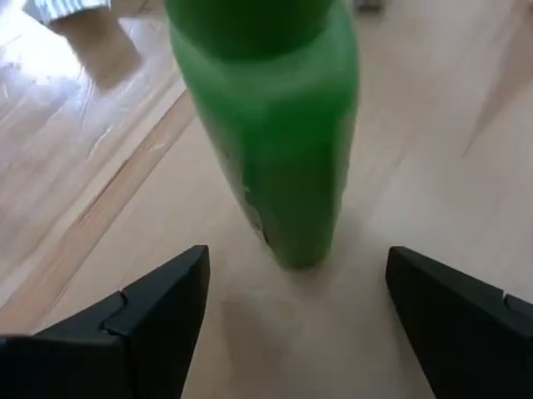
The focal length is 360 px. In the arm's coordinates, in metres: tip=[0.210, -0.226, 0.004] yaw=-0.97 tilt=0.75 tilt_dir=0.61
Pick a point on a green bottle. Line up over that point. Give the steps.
Green bottle: at (268, 123)
Going straight down, the gripper lands at: (297, 265)
Gap right in the picture ≈ -0.010 m
Gap up in the picture ≈ 0.005 m
Picture right, in the arm's axes = (cos(yaw), sin(yaw)) = (cos(-0.97), sin(-0.97)) = (0.565, -0.825)
Picture up, in the arm's axes = (-sin(yaw), cos(yaw)) = (0.825, 0.565)
Move = gap right × picture right + gap up × picture up = -0.010 × (0.565, -0.825) + 0.005 × (0.825, 0.565) = (-0.002, 0.011) m
Target = tip + move = (0.210, -0.226) + (-0.002, 0.011) = (0.208, -0.215) m
Length of the move = √((-0.002)² + 0.011²) = 0.011 m
Lined up before moving (within 0.02 m)? 0.011 < 0.02, so yes
